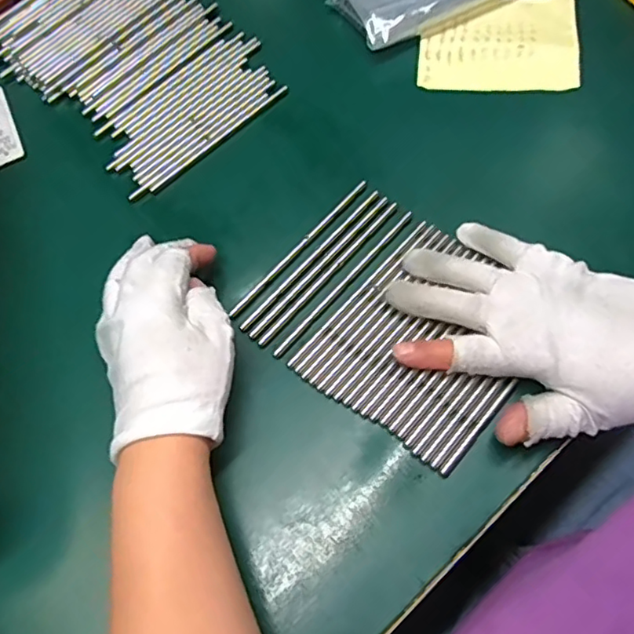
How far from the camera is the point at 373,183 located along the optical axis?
1.327ft

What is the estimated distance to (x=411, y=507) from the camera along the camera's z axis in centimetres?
31.5

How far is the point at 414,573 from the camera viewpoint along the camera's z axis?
0.301 metres

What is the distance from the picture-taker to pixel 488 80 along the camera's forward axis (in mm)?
442

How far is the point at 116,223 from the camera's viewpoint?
0.416 meters

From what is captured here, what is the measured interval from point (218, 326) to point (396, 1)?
303mm

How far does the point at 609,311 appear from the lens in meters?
0.308

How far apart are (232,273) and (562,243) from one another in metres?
0.344

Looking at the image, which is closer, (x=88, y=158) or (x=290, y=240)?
(x=290, y=240)

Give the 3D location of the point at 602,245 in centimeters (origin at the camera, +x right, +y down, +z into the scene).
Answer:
(27.3, -6.8, 54.8)

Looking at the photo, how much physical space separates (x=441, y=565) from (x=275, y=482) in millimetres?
100

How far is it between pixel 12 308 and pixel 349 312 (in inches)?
8.95

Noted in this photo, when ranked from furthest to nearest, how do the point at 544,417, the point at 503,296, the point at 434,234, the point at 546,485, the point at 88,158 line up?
the point at 546,485 → the point at 88,158 → the point at 434,234 → the point at 503,296 → the point at 544,417

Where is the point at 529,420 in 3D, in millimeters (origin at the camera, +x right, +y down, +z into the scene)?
(113, 55, 304)

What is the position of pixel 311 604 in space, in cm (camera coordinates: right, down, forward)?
(-0.3, 15.0, 29.9)

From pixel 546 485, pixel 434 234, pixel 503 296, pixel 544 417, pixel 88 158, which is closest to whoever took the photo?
pixel 544 417

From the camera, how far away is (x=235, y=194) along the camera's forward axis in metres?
0.421

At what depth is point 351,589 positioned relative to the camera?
300mm

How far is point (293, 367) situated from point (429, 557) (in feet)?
0.433

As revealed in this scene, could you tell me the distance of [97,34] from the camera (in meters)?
0.478

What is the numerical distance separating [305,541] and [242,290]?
16.2 centimetres

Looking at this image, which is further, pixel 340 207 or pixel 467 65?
pixel 467 65

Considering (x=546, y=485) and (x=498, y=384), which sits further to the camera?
(x=546, y=485)
